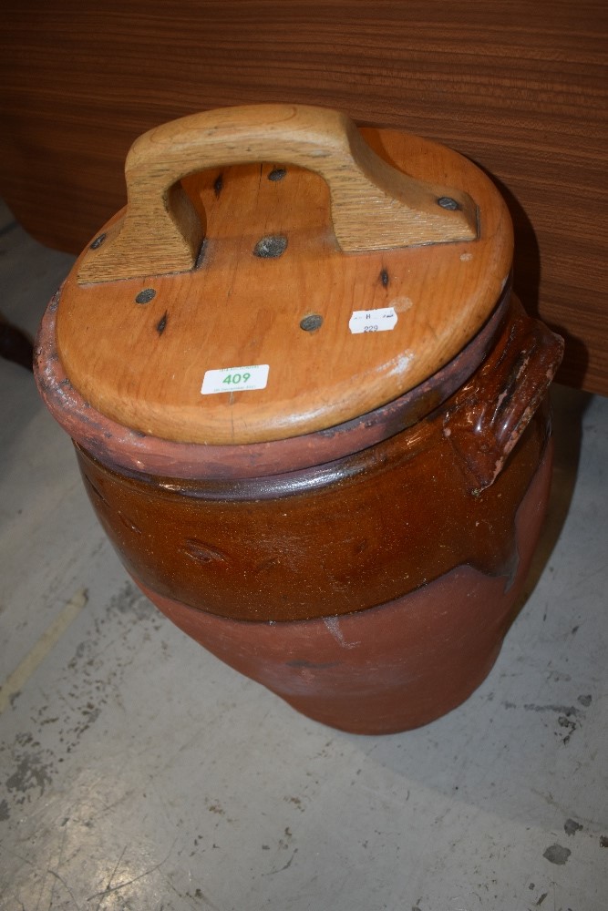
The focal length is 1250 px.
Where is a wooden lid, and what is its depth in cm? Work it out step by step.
Position in the image: (279, 276)
Edges: (56, 342), (505, 210)
Apparent size = √((505 - 56)² + (342 - 210)²) = 468 px
Actual size ≈ 31.3 cm
Distance = focal length × actual size / apparent size = 1250 × 31.3 / 468 = 83.6 cm
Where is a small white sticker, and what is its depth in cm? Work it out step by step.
Position in the image: (235, 379)
Edges: (201, 385), (267, 374)
Apparent size = √((267 - 201)² + (385 - 374)²) = 67 px
Actual size ≈ 4.3 cm
Distance = focal length × actual size / apparent size = 1250 × 4.3 / 67 = 80.2 cm
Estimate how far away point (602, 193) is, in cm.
109.8
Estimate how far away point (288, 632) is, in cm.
89.6
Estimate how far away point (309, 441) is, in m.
0.785
